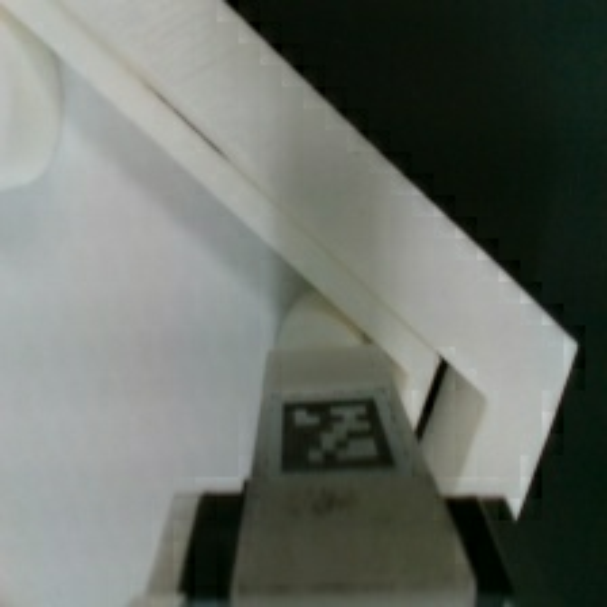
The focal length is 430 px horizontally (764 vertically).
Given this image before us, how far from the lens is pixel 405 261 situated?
0.122 meters

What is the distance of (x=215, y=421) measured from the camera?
0.157 m

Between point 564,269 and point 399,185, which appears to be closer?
point 399,185

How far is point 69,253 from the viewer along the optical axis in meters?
0.149

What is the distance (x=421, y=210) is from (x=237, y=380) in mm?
74

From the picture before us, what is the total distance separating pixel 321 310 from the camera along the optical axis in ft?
0.394

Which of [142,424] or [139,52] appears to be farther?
[142,424]

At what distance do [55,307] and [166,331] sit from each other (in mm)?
39

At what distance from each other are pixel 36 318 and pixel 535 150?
0.176 metres

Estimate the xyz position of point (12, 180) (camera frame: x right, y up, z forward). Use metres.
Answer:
(-0.095, 0.021, 0.138)

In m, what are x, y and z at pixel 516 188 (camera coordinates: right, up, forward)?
(0.072, 0.021, 0.148)

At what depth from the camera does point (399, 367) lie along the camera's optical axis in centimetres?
12.7

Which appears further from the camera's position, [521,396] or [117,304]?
[117,304]

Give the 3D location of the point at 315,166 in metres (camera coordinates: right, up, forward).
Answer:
(0.002, 0.021, 0.118)

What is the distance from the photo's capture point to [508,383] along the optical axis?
12.8 centimetres

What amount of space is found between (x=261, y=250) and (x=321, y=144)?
4.0 cm

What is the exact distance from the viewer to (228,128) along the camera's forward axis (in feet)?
0.384

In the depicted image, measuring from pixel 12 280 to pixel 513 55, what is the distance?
176 millimetres

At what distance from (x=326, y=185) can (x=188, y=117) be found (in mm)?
39

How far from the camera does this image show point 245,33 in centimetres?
11.4

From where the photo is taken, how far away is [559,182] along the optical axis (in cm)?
14.8
